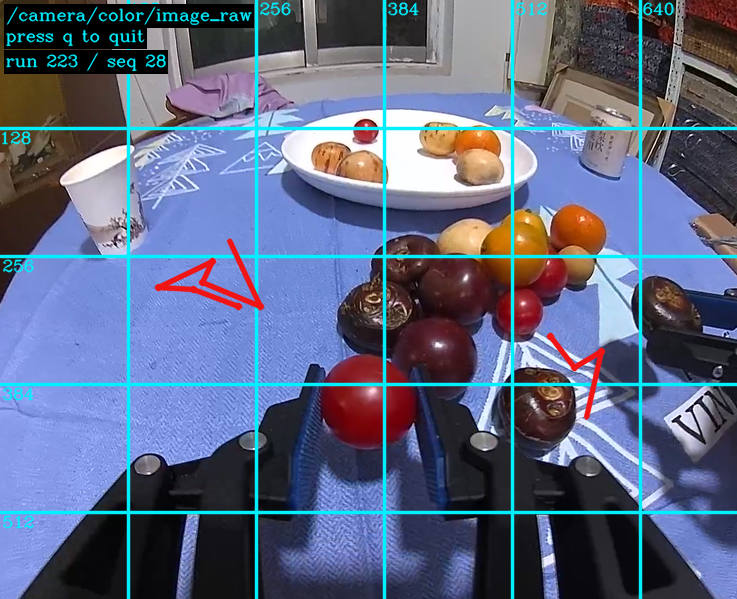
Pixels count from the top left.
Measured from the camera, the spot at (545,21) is 1066mm away.
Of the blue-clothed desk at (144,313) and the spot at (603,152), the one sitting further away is the spot at (603,152).
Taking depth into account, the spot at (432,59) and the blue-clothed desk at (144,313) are 1602mm apart.
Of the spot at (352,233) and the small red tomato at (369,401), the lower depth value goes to the small red tomato at (369,401).
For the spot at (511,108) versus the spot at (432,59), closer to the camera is the spot at (511,108).
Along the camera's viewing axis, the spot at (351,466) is 137mm out.
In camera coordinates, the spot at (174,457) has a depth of 133mm.
